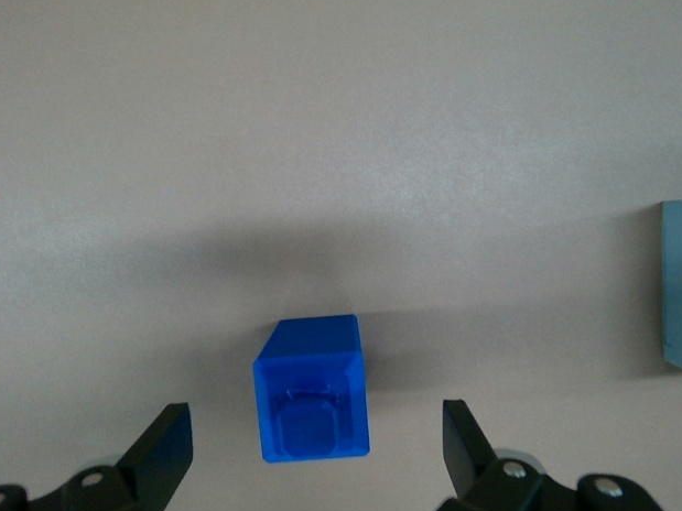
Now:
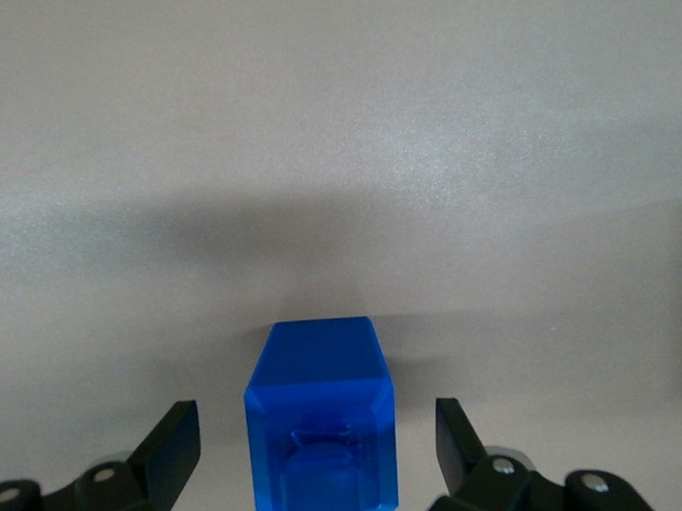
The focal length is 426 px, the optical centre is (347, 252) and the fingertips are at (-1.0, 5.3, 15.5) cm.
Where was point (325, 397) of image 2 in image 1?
[311, 365]
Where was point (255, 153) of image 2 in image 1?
[262, 185]
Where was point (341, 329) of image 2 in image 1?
[330, 323]
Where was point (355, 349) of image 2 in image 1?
[337, 334]
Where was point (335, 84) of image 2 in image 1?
[324, 130]
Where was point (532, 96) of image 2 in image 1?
[480, 135]
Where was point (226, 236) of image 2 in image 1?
[240, 251]
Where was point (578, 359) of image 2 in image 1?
[530, 348]
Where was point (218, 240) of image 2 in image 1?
[234, 254]
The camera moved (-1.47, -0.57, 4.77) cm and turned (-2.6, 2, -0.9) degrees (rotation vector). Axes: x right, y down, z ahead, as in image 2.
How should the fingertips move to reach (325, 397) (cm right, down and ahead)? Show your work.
Match in image 1: (311, 365)
Lens distortion: small
With the camera's turn undone = (311, 365) rotated by (2.6, -2, 0.9) degrees = (295, 344)
Shift in y = 344 - 397 = -53 px
Pixels from centre = 344 - 252 = 92 px
Depth = (focal length * move down - pixels from centre * move ahead) / shift = (426 * (-0.57) - 92 * 4.77) / (-53) = (-242.82 - 438.84) / (-53) = -681.66 / (-53) = 12.9 cm
Right of the camera = (x - centre x) * depth / focal length = (325 - 347) * 12.9 / 426 = -0.7 cm
Down from the camera = (y - centre y) * depth / focal length = (397 - 252) * 12.9 / 426 = 4.4 cm
From the fingertips = (right, down, depth) - fingertips = (-0.7, 4.4, 12.9) - (-1.0, 5.3, 15.5) = (0.3, -0.9, -2.6) cm
Between the fingers? maybe
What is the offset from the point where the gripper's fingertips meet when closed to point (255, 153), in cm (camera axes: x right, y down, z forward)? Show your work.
Match in image 1: (262, 185)
Lens distortion: small
With the camera's turn undone = (262, 185) rotated by (2.6, -2, 0.9) degrees = (247, 163)
Shift in y = 163 - 153 = 10 px
Pixels from centre = 163 - 252 = -89 px
Depth = (focal length * move down - pixels from centre * move ahead) / shift = (426 * (-0.57) - (-89) * 4.77) / 10 = (-242.82 - (-424.53)) / 10 = 181.71 / 10 = 18.2 cm
Right of the camera = (x - centre x) * depth / focal length = (255 - 347) * 18.2 / 426 = -3.9 cm
Down from the camera = (y - centre y) * depth / focal length = (153 - 252) * 18.2 / 426 = -4.2 cm
From the fingertips = (right, down, depth) - fingertips = (-3.9, -4.2, 18.2) - (-1.0, 5.3, 15.5) = (-2.9, -9.5, 2.7) cm
Between the fingers? no
